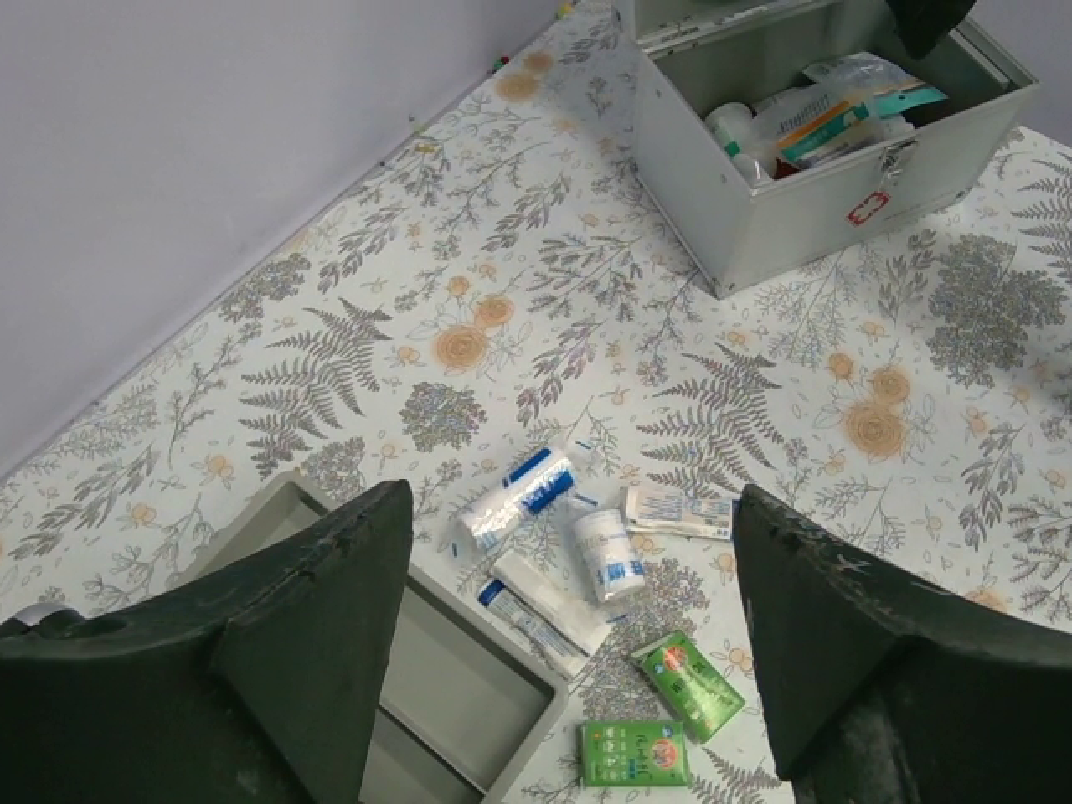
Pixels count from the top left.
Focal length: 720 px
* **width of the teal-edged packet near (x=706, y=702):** 1.3 inches
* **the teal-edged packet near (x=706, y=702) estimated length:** 2.4 inches
